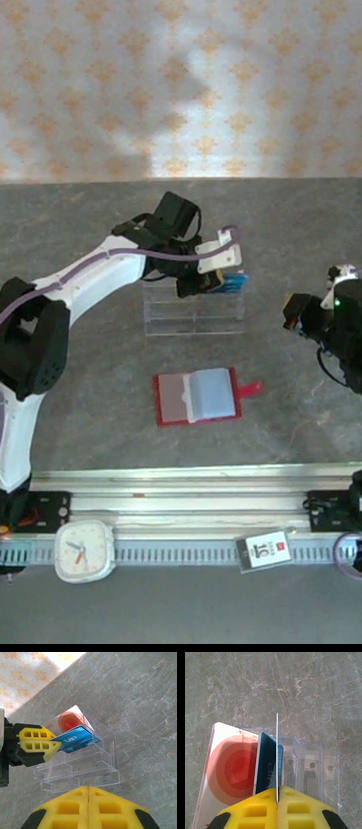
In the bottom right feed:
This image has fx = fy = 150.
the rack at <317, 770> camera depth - 19 cm.
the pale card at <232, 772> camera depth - 10 cm.
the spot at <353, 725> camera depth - 19 cm.
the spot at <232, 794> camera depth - 10 cm.
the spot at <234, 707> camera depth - 24 cm.
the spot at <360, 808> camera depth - 17 cm.
